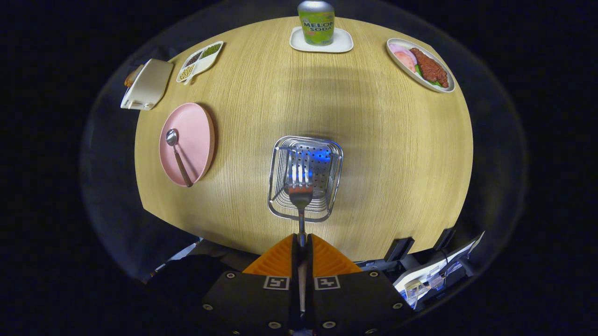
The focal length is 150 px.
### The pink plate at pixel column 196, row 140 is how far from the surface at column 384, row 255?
That's roughly 54.4 centimeters.

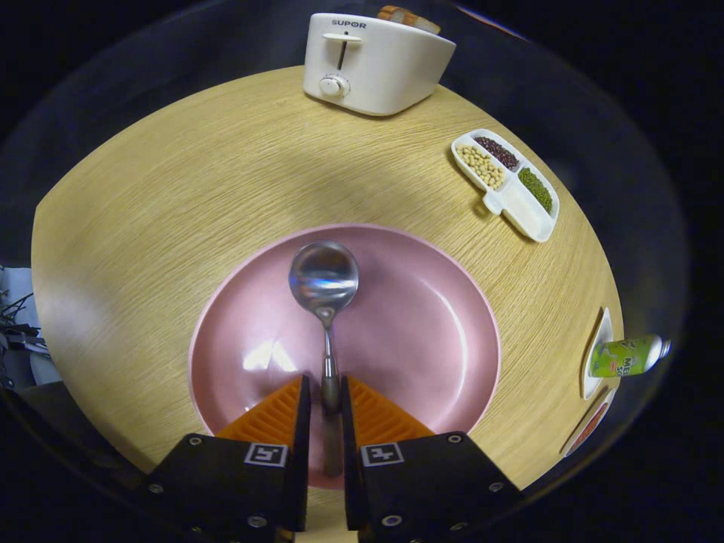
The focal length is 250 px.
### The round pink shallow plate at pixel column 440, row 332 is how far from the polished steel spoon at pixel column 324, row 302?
That's roughly 9.0 centimeters.

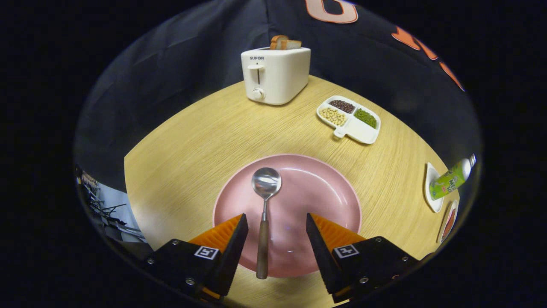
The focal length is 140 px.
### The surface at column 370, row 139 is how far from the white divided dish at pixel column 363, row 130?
That's roughly 3.1 centimeters.

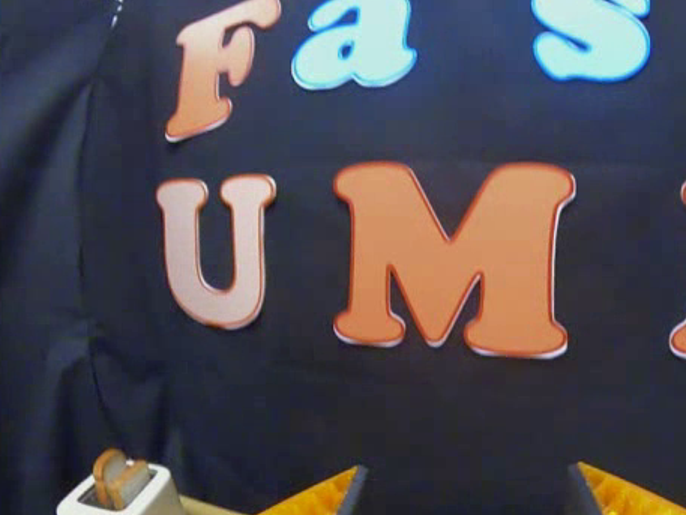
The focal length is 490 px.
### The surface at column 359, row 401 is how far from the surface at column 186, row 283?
That's roughly 41.9 centimeters.

